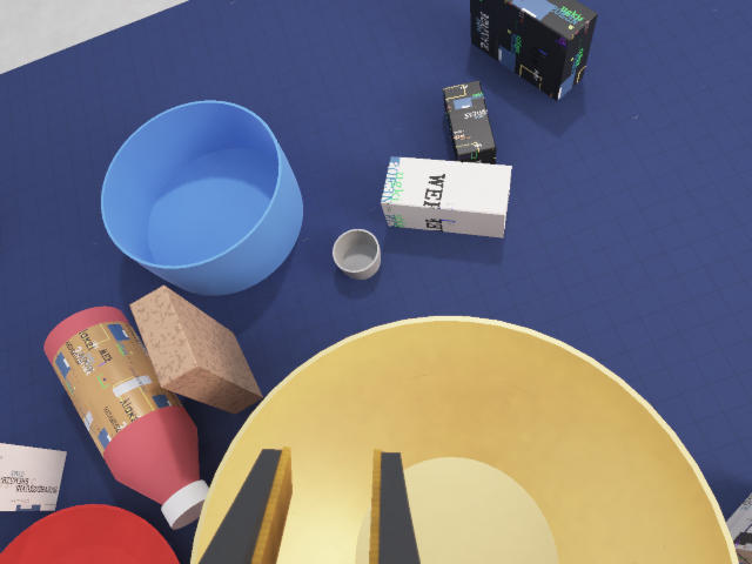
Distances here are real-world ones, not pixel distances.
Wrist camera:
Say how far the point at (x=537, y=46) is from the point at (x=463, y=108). 0.07 metres
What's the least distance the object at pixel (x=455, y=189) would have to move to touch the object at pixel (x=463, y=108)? 0.01 metres
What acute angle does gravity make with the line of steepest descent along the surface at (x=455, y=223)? 0°
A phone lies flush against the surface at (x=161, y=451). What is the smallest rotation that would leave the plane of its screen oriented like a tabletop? 37°
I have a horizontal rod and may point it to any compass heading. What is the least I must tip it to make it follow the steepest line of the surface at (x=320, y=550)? 45°
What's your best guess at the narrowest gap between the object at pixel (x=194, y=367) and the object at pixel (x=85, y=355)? 0.02 metres
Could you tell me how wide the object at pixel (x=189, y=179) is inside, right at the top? 0.13 metres
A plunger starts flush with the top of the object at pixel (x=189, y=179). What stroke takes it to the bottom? 0.06 metres
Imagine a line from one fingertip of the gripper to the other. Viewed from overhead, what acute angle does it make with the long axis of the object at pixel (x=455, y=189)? 10°
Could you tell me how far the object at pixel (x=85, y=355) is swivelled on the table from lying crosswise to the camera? 51°
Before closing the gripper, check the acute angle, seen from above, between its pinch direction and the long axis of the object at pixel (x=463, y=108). 81°
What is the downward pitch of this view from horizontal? 67°
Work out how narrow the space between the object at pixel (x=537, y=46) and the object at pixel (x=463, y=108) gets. 0.04 metres
